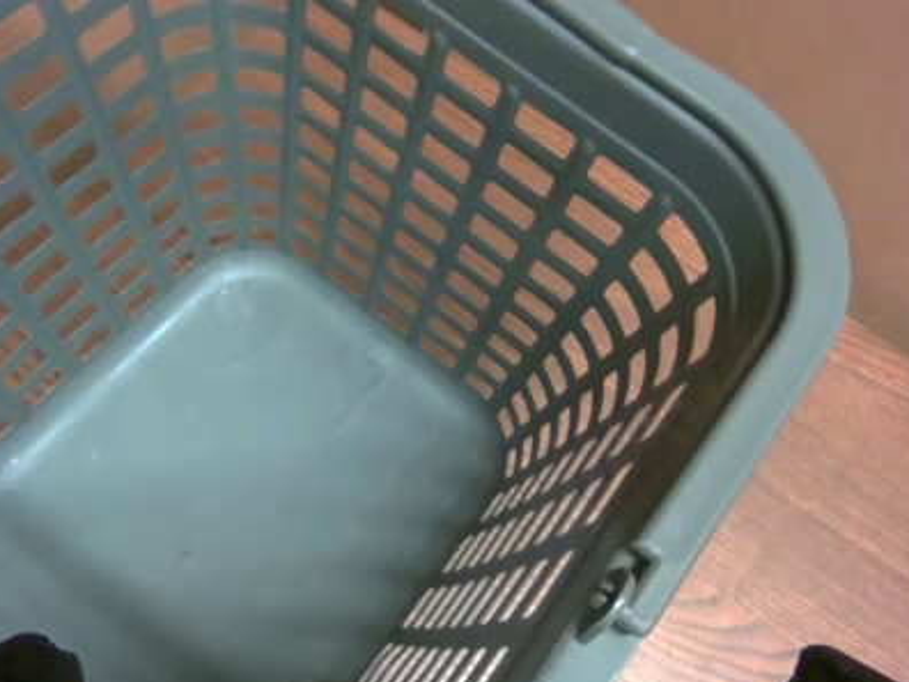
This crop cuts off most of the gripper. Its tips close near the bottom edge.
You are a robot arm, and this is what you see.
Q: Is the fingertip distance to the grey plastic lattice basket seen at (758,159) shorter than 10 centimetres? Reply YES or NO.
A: NO
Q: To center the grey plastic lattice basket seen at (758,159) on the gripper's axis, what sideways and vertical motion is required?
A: 10.5 centimetres right / 4.2 centimetres up
